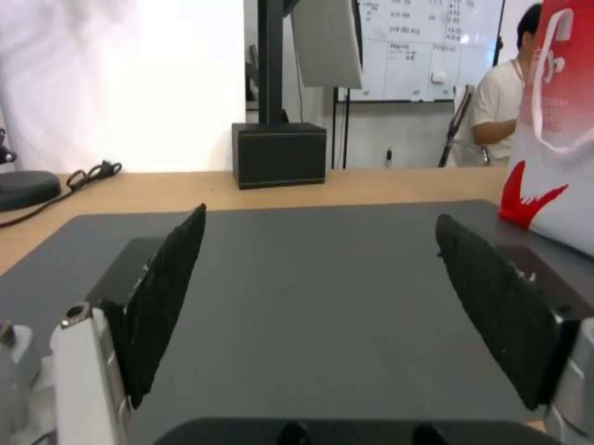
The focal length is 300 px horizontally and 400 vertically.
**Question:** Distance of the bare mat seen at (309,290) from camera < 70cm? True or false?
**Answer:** true

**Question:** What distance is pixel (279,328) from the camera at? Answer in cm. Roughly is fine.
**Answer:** Looks like 30cm.

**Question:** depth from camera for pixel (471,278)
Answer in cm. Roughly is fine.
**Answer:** I'd estimate 11cm.

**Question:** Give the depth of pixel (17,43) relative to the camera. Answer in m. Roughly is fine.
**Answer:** Depth: 0.65m.

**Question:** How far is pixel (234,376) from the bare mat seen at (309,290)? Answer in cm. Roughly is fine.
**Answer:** It's about 13cm.

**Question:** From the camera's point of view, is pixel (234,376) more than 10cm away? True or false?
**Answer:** true

